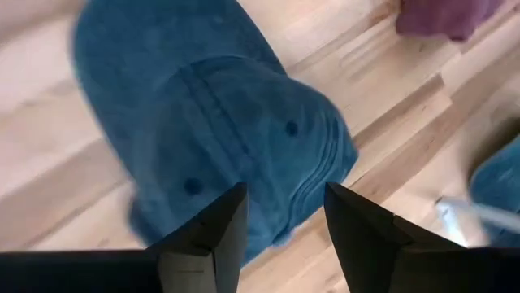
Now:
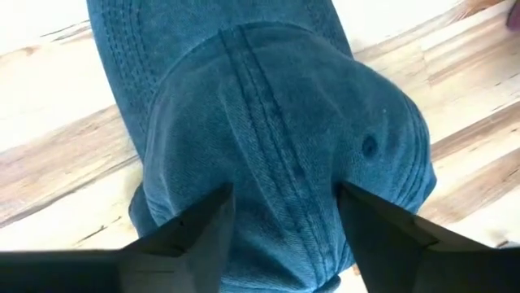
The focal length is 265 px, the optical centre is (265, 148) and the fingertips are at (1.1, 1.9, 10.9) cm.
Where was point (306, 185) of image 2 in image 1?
[251, 158]
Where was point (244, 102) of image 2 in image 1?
[201, 114]
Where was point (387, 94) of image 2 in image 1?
[304, 94]
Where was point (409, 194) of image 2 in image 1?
[330, 159]
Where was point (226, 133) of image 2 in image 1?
[190, 137]
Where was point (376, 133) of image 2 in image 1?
[296, 119]
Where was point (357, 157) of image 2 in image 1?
[284, 135]
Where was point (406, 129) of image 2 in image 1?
[318, 114]
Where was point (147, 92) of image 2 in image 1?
[129, 122]
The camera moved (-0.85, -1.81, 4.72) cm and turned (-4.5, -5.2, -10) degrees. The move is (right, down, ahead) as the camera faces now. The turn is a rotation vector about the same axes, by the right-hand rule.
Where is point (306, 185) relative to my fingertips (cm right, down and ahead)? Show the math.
In image 1: (251, 158)
Lens distortion: small
With the camera's turn undone = (251, 158) rotated by (4.5, 5.2, 10) degrees = (275, 137)
Shift in y = 137 − 185 = -48 px
Pixels from centre = 137 − 148 = -11 px
Depth = (focal length × move down − pixels from centre × move ahead) ÷ shift = (265 × (-1.81) − (-11) × 4.72) ÷ (-48) = (-479.65 − (-51.92)) ÷ (-48) = -427.73 ÷ (-48) = 8.9 cm
Right of the camera = (x − centre x) × depth ÷ focal length = (306 − 265) × 8.9 ÷ 265 = 1.4 cm
Down from the camera = (y − centre y) × depth ÷ focal length = (185 − 148) × 8.9 ÷ 265 = 1.2 cm
Offset = (right, down, depth) − fingertips = (1.4, 1.2, 8.9) − (1.1, 1.9, 10.9) = (0.3, -0.7, -2.0) cm
Is that point where the fingertips would close? maybe
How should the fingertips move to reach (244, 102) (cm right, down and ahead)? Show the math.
In image 1: (201, 114)
Lens distortion: small
With the camera's turn undone = (201, 114) rotated by (4.5, 5.2, 10) degrees = (234, 85)
Shift in y = 85 − 102 = -17 px
Pixels from centre = 85 − 148 = -63 px
Depth = (focal length × move down − pixels from centre × move ahead) ÷ shift = (265 × (-1.81) − (-63) × 4.72) ÷ (-17) = (-479.65 − (-297.36)) ÷ (-17) = -182.29 ÷ (-17) = 10.7 cm
Right of the camera = (x − centre x) × depth ÷ focal length = (244 − 265) × 10.7 ÷ 265 = -0.8 cm
Down from the camera = (y − centre y) × depth ÷ focal length = (102 − 148) × 10.7 ÷ 265 = -1.9 cm
Offset = (right, down, depth) − fingertips = (-0.8, -1.9, 10.7) − (1.1, 1.9, 10.9) = (-1.9, -3.8, -0.2) cm
Is that point where the fingertips would close? no
